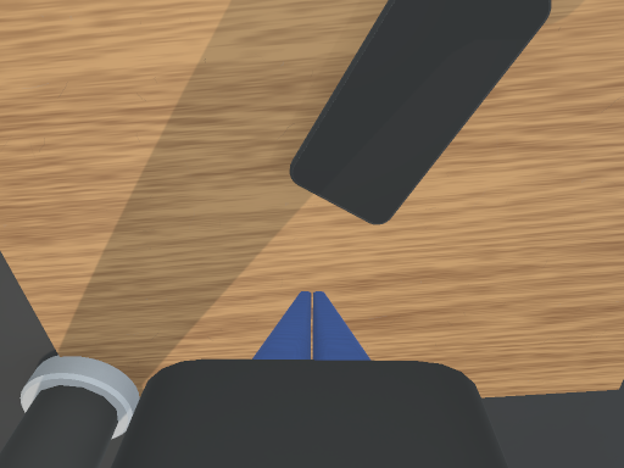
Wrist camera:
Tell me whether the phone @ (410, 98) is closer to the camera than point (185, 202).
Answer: yes
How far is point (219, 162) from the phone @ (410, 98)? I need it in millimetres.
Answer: ~118 mm
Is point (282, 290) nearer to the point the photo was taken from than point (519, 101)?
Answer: no
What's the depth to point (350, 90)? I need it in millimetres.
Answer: ~231 mm
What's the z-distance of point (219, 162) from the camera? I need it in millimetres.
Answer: ~260 mm
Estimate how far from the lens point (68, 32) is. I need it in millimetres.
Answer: ~222 mm
